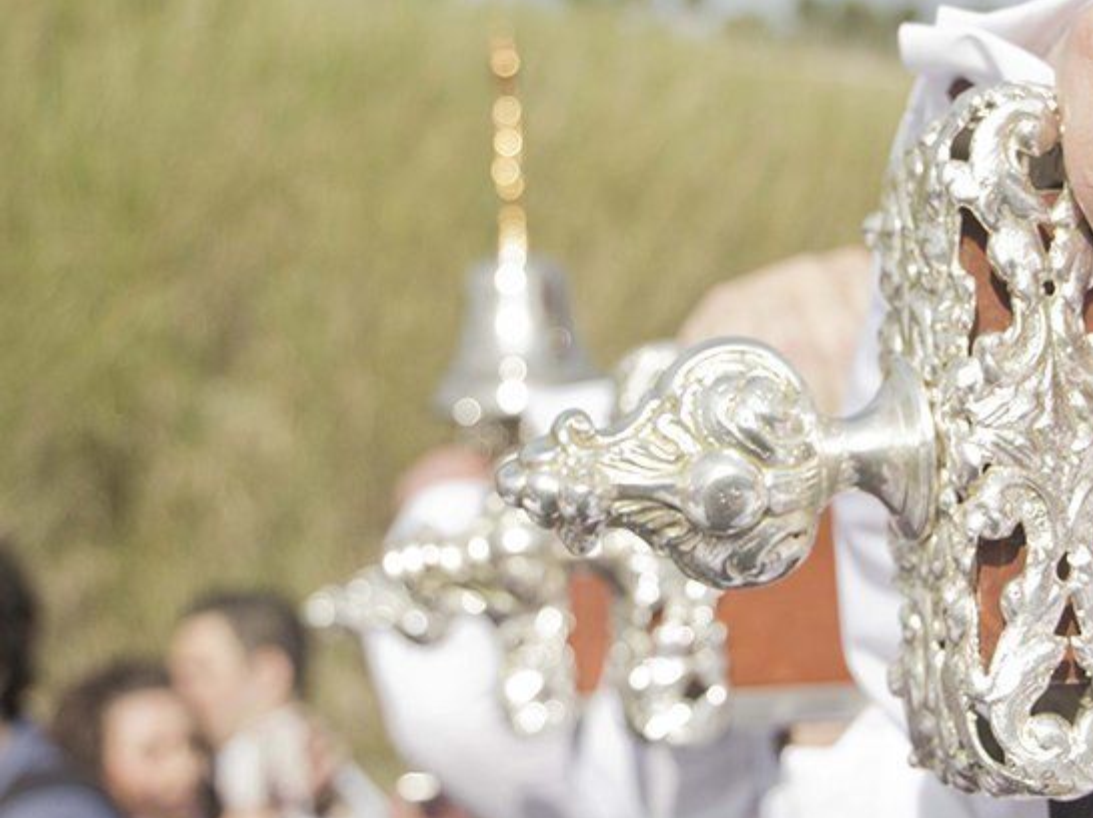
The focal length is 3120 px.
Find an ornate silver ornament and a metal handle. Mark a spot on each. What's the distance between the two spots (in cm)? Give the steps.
Ornate silver ornament: at (911, 457), depth ≈ 110.3 cm
Metal handle: at (729, 465), depth ≈ 106.2 cm
Difference in the image plane ≈ 6.4 cm
Depth difference = 110.3 - 106.2 = 4.1 cm
Total distance = √(difference in the image plane² + depth difference²) = √(6.4² + 4.1²) = 7.6 cm
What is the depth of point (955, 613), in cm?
109.5
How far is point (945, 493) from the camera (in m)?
1.10
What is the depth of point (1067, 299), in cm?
109.4
